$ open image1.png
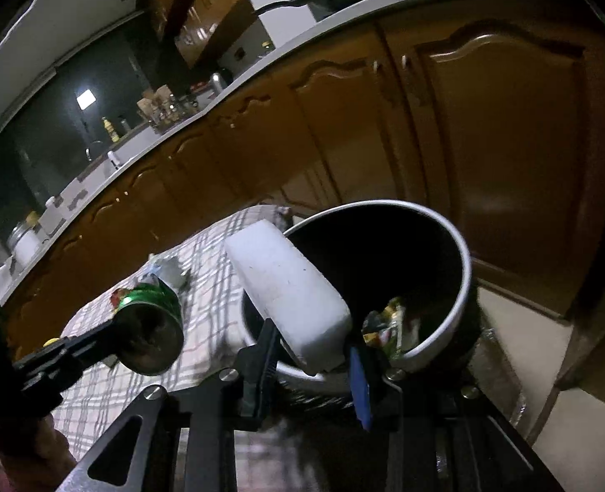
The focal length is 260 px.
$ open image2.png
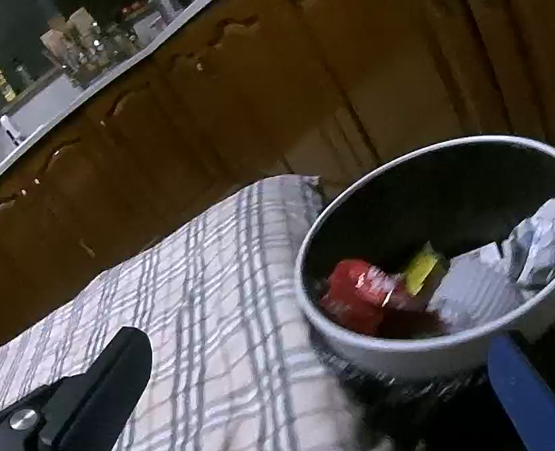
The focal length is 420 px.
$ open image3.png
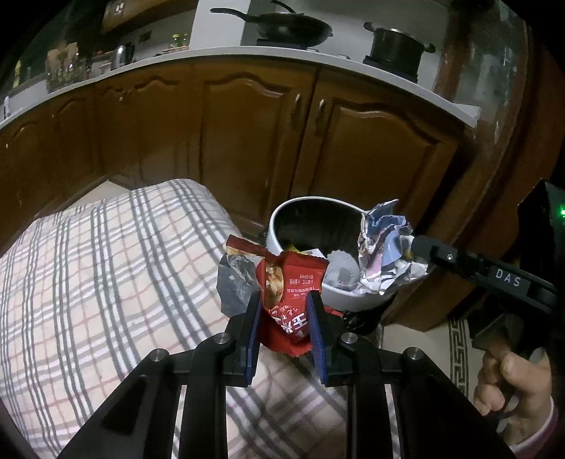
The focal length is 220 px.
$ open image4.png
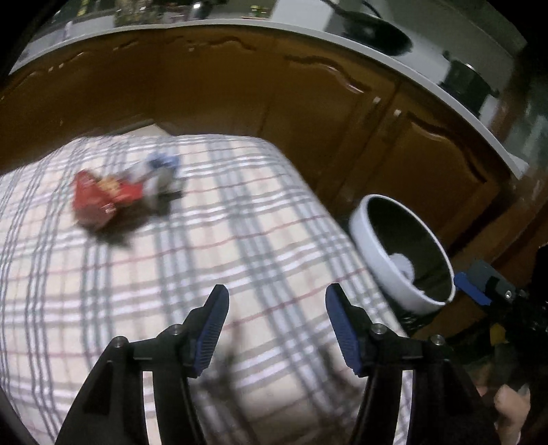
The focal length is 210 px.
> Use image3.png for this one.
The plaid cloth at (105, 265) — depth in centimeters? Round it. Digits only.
21
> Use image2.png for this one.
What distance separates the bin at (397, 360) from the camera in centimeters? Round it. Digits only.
20
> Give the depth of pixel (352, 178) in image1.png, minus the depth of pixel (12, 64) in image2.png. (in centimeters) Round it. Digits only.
-92
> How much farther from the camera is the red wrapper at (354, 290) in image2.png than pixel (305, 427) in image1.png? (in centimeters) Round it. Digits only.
10
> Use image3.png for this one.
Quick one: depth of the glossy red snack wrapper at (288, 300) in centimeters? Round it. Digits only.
11
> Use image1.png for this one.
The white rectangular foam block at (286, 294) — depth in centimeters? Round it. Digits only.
11
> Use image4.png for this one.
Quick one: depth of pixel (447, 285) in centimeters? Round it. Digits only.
26
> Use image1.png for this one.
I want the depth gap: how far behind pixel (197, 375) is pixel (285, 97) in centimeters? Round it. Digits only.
56
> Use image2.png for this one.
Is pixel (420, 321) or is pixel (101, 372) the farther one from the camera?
pixel (420, 321)
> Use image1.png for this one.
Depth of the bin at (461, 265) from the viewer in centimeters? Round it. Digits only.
18
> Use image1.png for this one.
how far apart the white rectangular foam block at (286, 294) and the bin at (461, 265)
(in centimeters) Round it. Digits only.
15
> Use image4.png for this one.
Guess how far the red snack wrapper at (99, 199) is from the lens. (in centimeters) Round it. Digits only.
12
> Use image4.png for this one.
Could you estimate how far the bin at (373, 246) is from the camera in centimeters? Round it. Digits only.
22
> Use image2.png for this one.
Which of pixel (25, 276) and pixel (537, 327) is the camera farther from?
pixel (25, 276)
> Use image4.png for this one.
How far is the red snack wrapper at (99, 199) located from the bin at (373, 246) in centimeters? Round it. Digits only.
27
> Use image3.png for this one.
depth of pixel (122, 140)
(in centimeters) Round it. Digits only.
85
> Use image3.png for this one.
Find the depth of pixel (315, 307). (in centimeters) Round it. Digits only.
10
